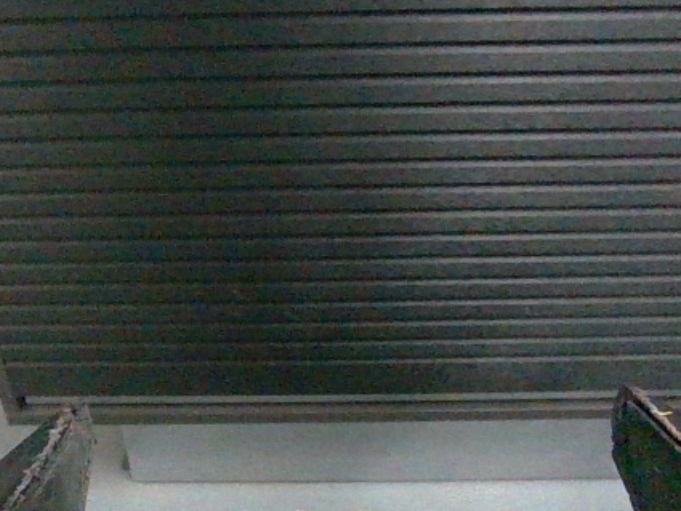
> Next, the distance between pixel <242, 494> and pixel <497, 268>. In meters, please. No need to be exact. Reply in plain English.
About 0.42 m, straight-line.
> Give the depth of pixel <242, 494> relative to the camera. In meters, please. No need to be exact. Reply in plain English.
Maybe 0.75 m.
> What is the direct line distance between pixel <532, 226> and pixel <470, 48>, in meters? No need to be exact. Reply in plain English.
The distance is about 0.16 m.
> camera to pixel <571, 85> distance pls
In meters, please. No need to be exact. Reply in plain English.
0.50 m from the camera.
